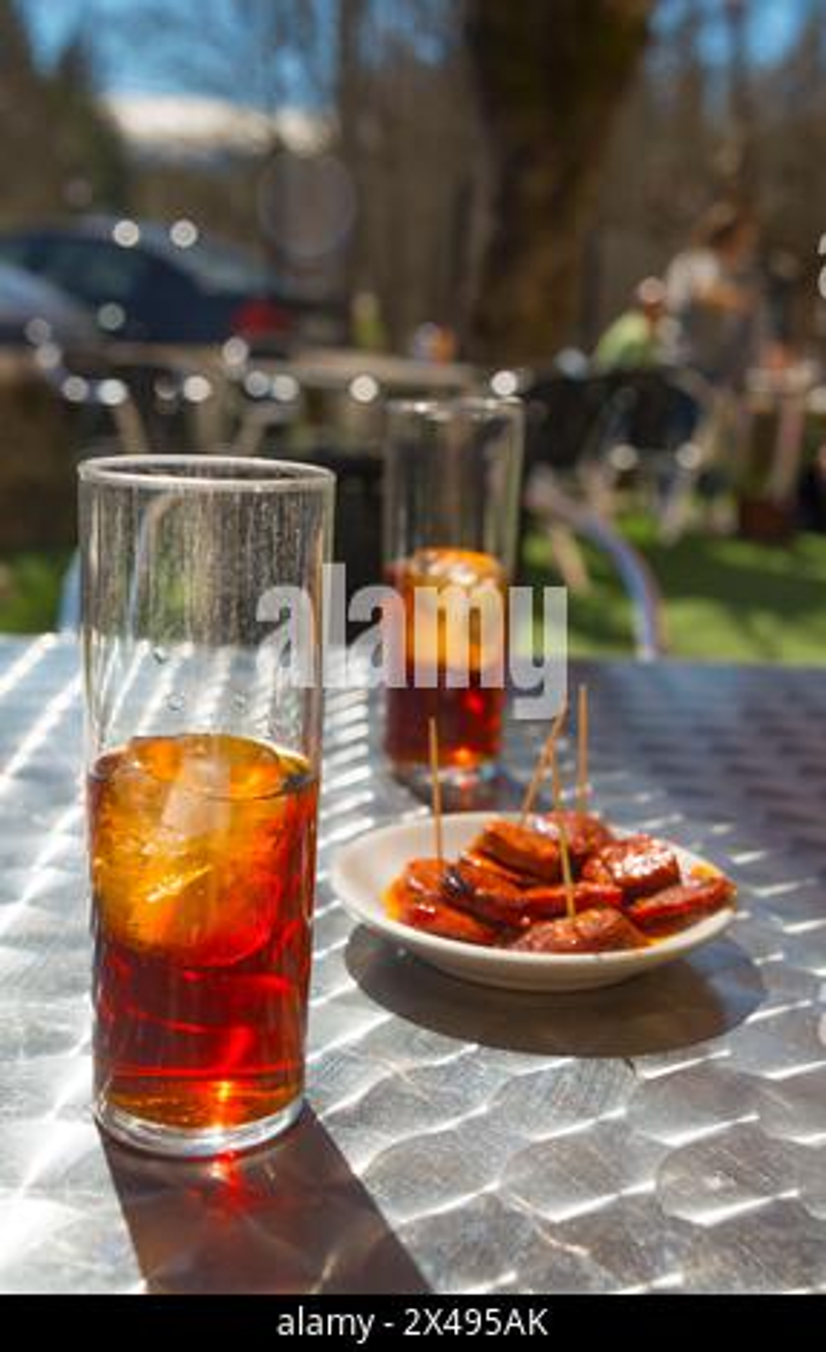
Edge to edge, the second tall glass at [450, 579] spans 5.0 cm.
The actual length of the second tall glass at [450, 579] is close to 15.3 cm.
A gripper closing on the wooden toothpick at [562, 838] needs an opening of about 0.2 cm.
As for the second tall glass at [450, 579] and the wooden toothpick at [562, 838], the farther away is the second tall glass.
From the viewpoint of this photo, the white ceramic plate at [479, 962] is 73.6 cm away.
